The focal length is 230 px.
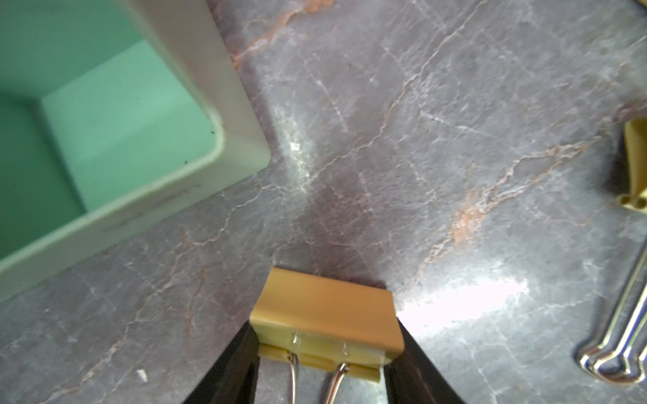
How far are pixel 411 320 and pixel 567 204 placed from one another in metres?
0.076

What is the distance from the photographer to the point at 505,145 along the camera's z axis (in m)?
0.089

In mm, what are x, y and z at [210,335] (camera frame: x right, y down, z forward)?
(-49, 56, 100)

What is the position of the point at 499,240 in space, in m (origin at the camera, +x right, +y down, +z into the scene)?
(0.073, 0.015, 0.093)

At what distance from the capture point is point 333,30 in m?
0.088

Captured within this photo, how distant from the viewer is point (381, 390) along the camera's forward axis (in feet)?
0.327

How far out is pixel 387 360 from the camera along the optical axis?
0.256 ft

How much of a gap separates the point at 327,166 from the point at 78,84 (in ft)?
0.340

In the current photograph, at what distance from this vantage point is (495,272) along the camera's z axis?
0.307ft

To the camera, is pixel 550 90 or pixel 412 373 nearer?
pixel 412 373

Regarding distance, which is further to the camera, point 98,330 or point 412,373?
point 98,330

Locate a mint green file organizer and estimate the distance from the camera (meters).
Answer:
(104, 122), 0.091 meters

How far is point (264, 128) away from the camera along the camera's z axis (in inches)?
3.62

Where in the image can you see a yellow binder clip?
[326, 307]

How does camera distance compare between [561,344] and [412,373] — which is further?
[561,344]

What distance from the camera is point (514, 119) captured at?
0.290 feet

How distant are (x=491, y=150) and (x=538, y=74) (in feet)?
0.102

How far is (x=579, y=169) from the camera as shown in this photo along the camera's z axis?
8.9 centimetres

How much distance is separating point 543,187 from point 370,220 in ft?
0.227
